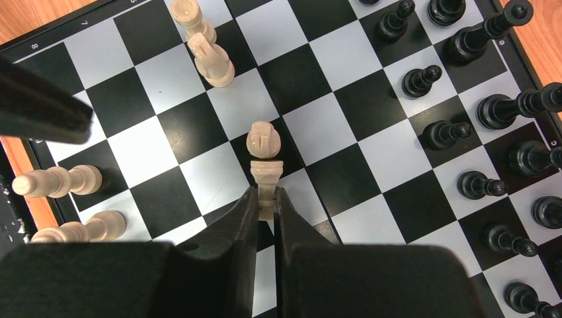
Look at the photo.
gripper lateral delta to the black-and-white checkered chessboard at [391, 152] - right 0.069 m
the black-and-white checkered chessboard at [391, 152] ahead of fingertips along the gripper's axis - 0.023 m
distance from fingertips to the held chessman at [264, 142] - 0.035 m
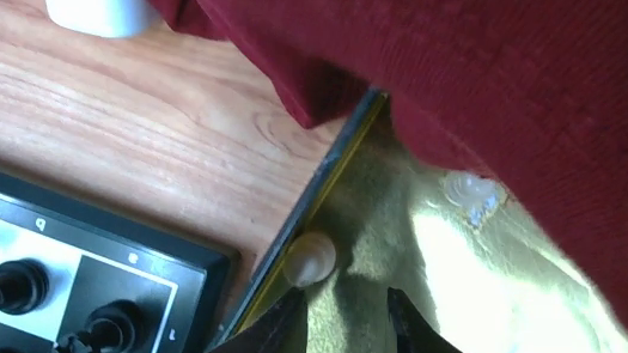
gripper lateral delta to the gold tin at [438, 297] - right 0.031 m
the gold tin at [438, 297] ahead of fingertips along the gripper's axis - 0.017 m
